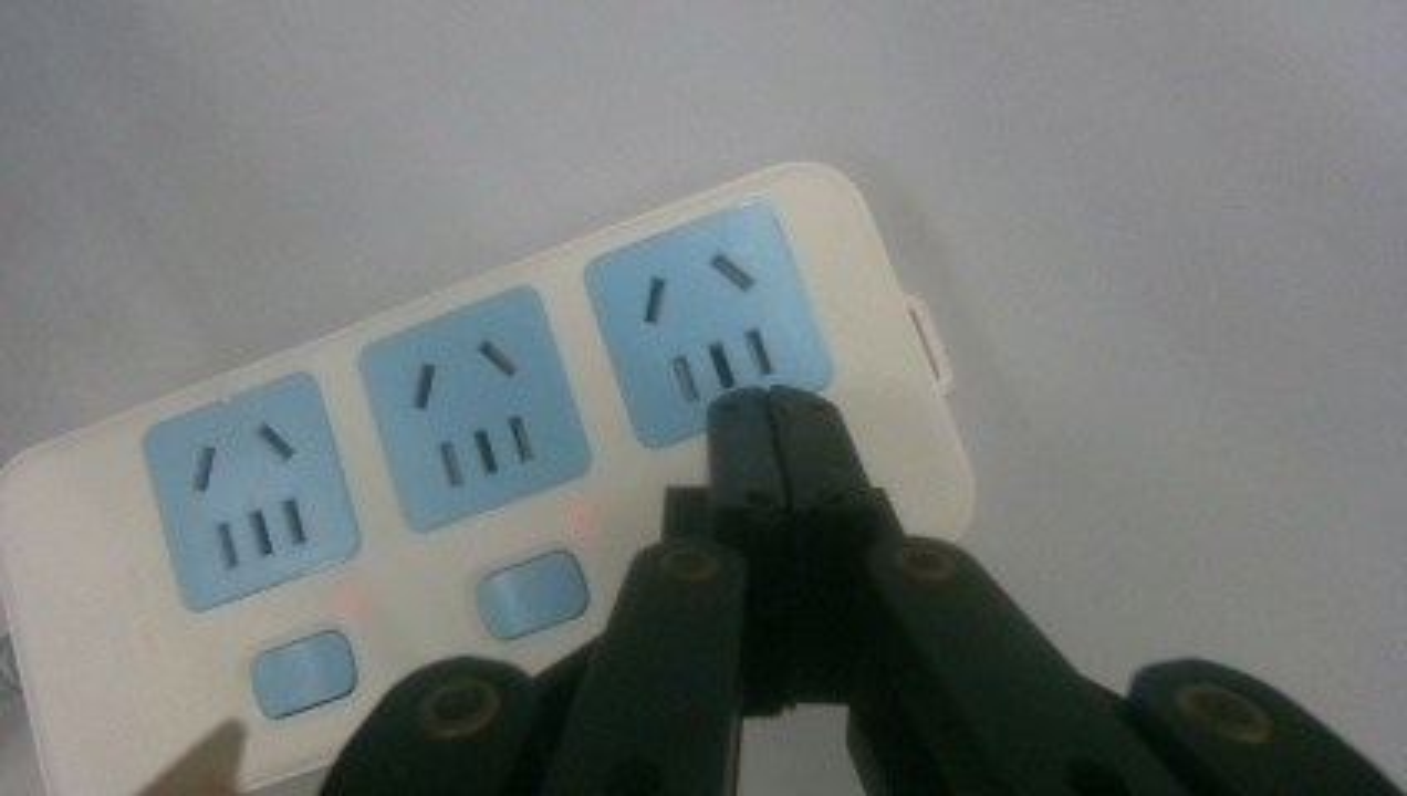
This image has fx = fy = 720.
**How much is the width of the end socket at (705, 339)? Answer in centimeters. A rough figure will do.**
3 centimeters.

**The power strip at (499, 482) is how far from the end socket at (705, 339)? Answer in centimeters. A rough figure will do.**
4 centimeters.

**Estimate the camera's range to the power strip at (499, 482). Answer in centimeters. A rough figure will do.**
12 centimeters.

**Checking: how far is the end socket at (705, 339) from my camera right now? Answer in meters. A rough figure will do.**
0.12 meters.

